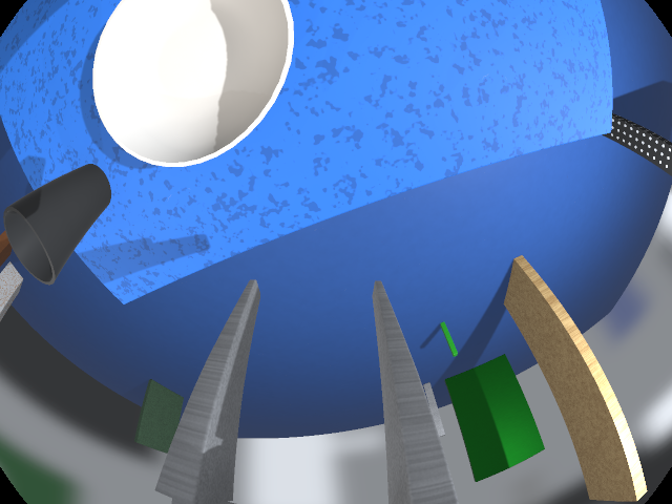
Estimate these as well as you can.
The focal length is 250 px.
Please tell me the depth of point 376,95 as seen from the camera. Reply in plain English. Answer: 14.6 cm from the camera.
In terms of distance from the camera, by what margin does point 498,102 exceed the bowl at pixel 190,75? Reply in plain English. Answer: Something like 3.0 cm.
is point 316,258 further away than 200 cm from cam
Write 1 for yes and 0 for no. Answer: 0
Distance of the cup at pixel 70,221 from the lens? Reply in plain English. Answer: Depth: 10.6 cm.
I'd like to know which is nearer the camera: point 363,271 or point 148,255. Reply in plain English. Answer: Looks like point 148,255.
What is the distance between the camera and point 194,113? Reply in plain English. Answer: Point 194,113 sits about 13.4 cm away.
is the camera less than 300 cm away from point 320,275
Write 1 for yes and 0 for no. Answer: 1
